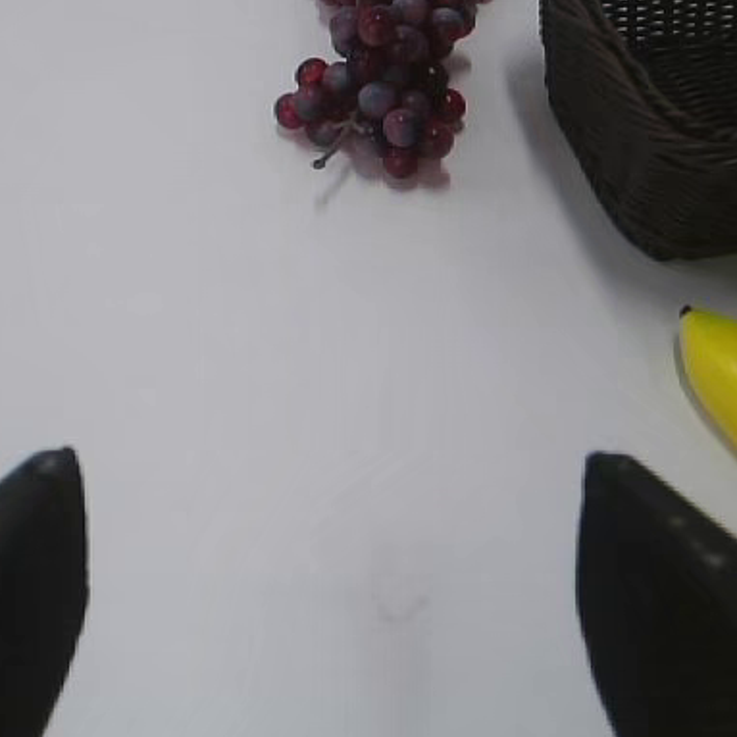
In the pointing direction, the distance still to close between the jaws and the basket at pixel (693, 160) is 24.1 centimeters.
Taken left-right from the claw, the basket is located 13.6 centimeters to the right.
